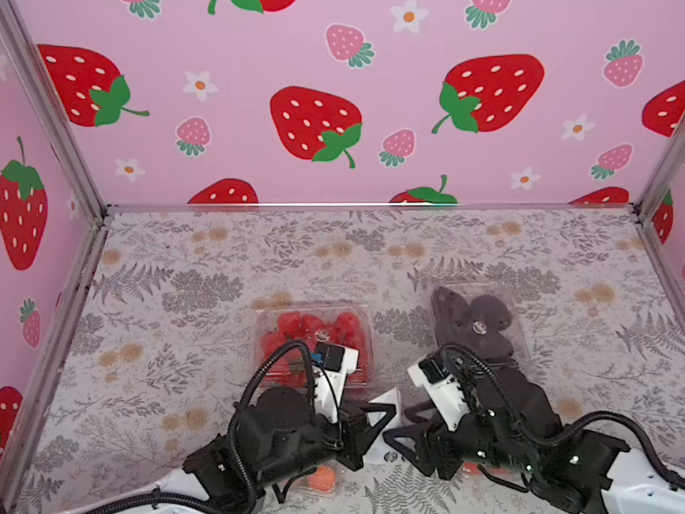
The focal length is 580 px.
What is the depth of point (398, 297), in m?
1.096
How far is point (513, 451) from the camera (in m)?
0.654
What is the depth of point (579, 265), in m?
1.148
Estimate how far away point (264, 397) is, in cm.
62.1
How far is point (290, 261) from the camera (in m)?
1.155
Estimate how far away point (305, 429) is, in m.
0.603
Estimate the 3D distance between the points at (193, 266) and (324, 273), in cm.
26.0
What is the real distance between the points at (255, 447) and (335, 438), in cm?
12.7
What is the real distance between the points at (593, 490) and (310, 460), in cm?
30.4
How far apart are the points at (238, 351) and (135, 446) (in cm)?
22.4
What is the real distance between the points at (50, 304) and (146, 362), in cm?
27.0
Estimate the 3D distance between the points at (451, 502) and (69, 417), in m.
0.622
